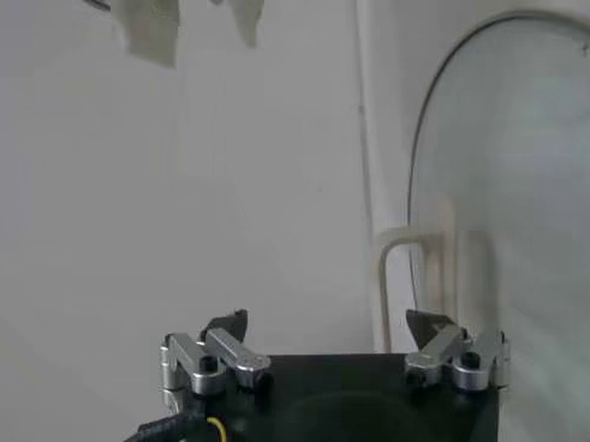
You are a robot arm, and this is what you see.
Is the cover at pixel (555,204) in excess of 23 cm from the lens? nope
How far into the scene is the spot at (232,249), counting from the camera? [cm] 59.7 cm
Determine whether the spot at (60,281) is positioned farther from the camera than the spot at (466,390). yep
